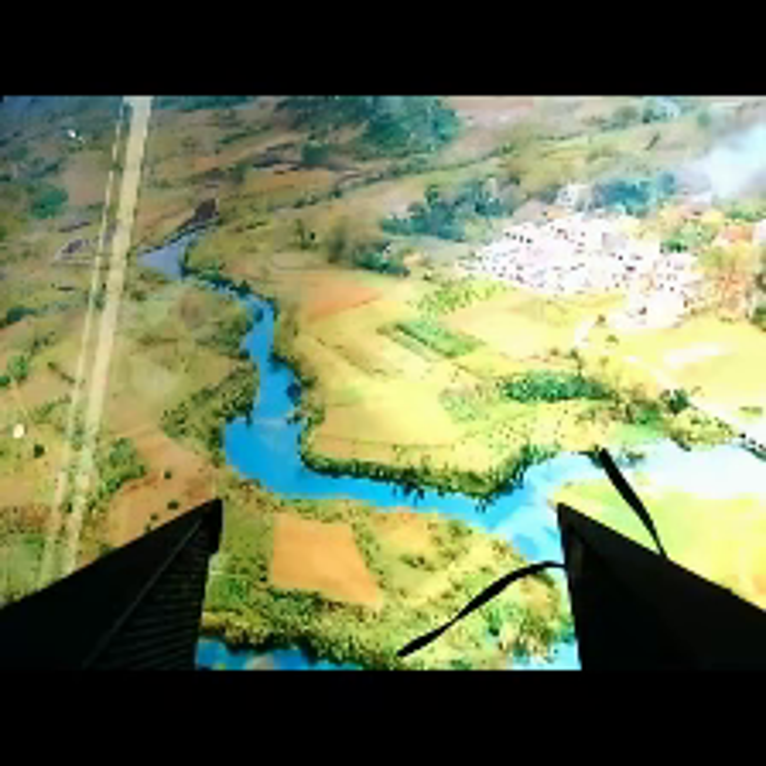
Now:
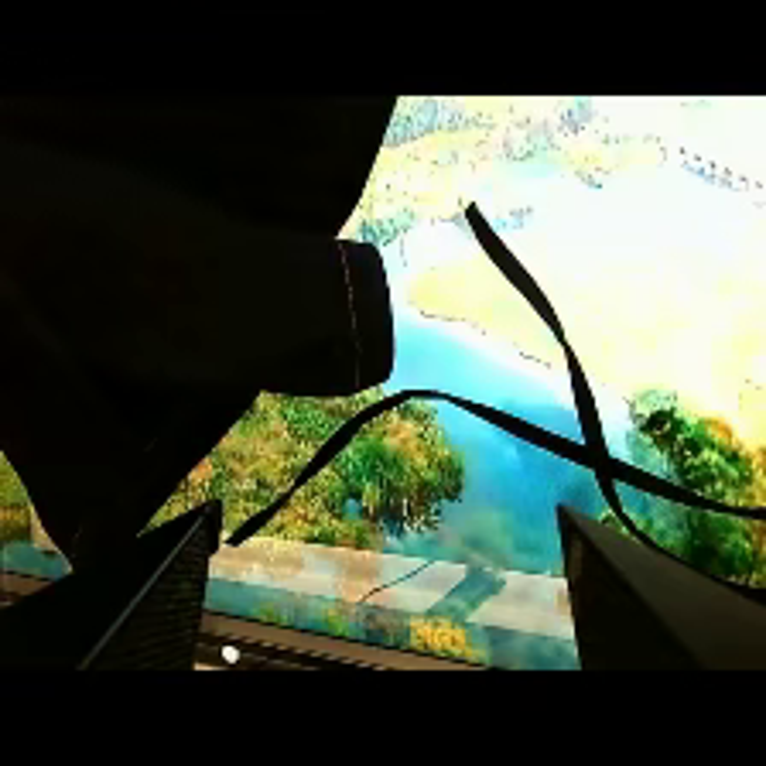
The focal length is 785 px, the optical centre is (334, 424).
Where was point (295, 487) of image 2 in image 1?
[450, 620]
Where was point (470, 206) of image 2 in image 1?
[593, 453]
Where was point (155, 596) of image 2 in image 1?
on the gripper
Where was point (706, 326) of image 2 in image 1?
[740, 547]
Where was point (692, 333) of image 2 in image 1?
[732, 550]
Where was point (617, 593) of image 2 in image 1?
on the gripper
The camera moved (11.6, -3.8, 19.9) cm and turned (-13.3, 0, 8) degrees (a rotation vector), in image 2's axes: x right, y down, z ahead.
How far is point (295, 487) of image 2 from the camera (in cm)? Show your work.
Same point in image 1: (450, 620)
Lens distortion: small
With the camera's turn undone = (450, 620) rotated by (13.3, 0, -8) degrees = (460, 417)
Parallax in x = 460 - 295 = 165 px
Pixels from centre = 460 - 334 = 126 px
Depth = (focal length * move right - pixels from centre * move ahead) / parallax = (785 * 11.6 - 126 * 19.9) / 165 = (9106 - 2507.4) / 165 = 6598.6 / 165 = 40.0 cm
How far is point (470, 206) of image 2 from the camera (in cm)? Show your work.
Same point in image 1: (593, 453)
Lens distortion: small
With the camera's turn undone = (593, 453) rotated by (13.3, 0, -8) degrees = (588, 232)
Parallax in x = 588 - 470 = 118 px
Pixels from centre = 588 - 334 = 254 px
Depth = (focal length * move right - pixels from centre * move ahead) / parallax = (785 * 11.6 - 254 * 19.9) / 118 = (9106 - 5054.6) / 118 = 4051.4 / 118 = 34.3 cm
